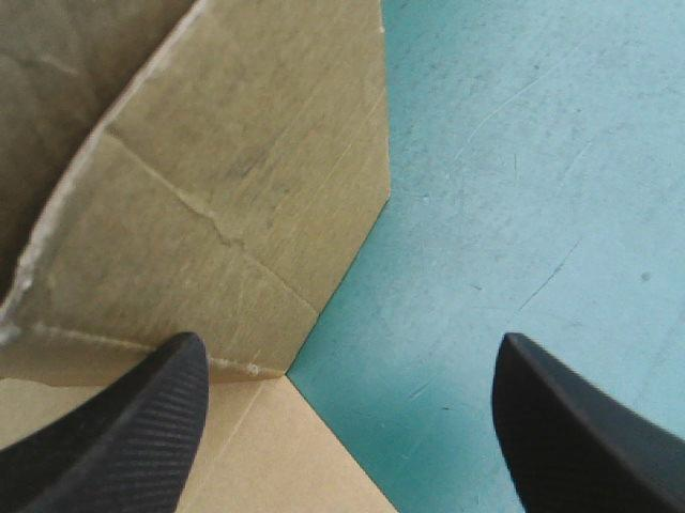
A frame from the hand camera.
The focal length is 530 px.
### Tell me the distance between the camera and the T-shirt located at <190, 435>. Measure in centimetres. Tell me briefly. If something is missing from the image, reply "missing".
missing

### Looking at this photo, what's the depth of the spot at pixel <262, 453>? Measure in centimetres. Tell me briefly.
Maybe 22.7 centimetres.

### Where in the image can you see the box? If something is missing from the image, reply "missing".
<231, 181>

